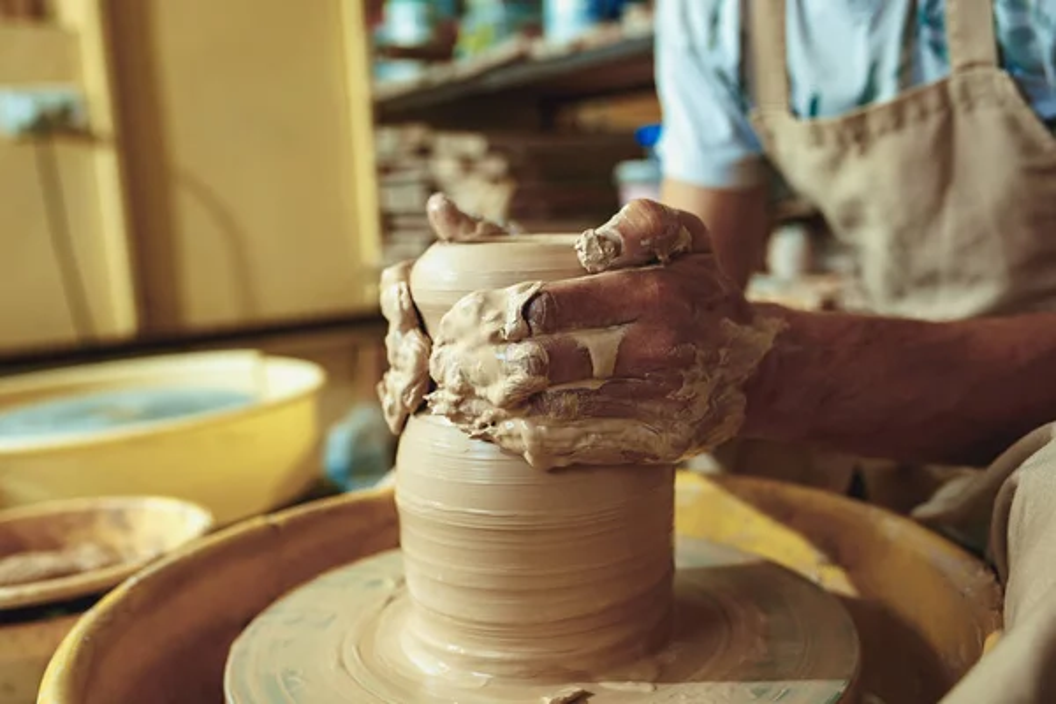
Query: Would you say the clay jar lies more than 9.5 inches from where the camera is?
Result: yes
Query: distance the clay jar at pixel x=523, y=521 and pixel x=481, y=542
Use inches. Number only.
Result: 0.9
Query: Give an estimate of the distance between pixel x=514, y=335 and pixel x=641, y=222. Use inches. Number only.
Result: 2.9
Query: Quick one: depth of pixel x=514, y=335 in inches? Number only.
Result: 22.2
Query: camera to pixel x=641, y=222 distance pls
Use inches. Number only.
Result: 22.9
